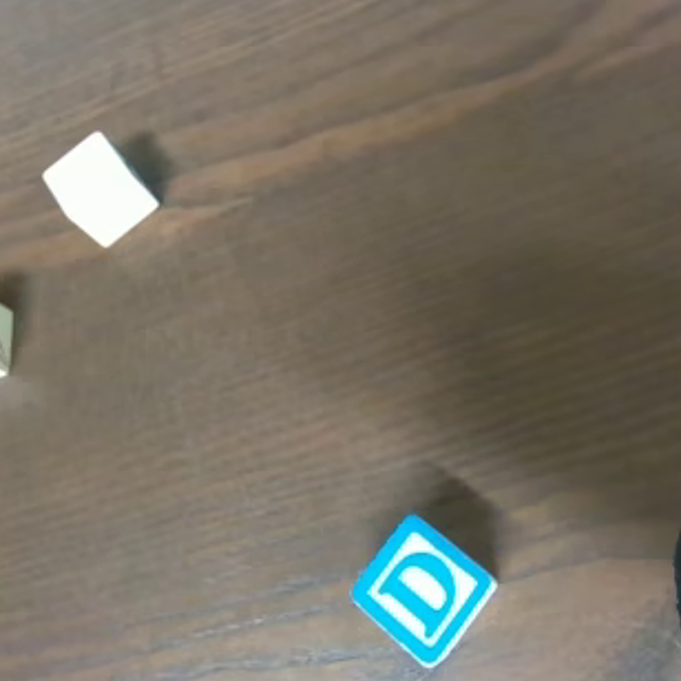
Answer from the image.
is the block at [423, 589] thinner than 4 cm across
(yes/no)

Yes

